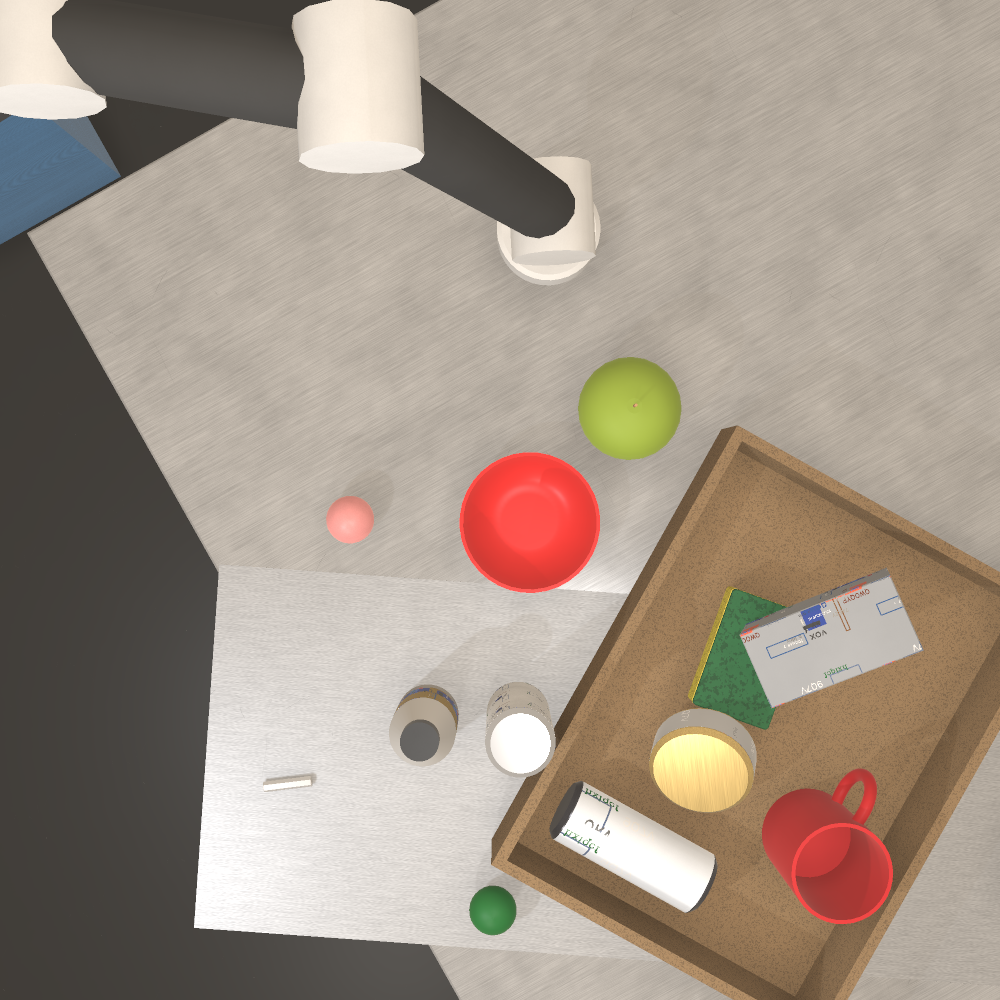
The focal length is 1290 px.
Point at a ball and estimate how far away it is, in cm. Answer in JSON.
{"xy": [350, 519], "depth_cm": 105.5}
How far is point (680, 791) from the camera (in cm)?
105.7
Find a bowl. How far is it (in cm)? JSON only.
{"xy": [529, 522], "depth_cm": 109.0}
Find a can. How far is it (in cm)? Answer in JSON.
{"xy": [703, 760], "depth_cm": 103.8}
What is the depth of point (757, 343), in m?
1.09
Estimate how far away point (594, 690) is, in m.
1.02
